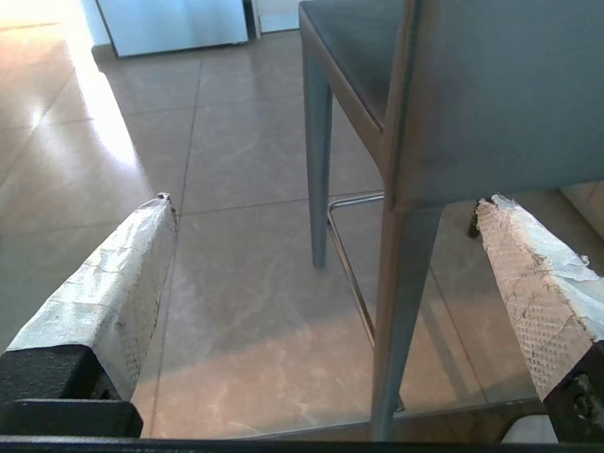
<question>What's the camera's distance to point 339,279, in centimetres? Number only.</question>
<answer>93.0</answer>
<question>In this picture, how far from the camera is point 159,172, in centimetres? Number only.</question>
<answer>123.6</answer>
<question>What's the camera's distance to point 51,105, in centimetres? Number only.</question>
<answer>157.3</answer>
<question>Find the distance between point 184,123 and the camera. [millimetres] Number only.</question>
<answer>1432</answer>
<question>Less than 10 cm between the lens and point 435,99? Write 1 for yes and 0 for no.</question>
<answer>0</answer>
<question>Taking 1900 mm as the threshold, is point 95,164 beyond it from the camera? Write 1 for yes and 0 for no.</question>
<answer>0</answer>
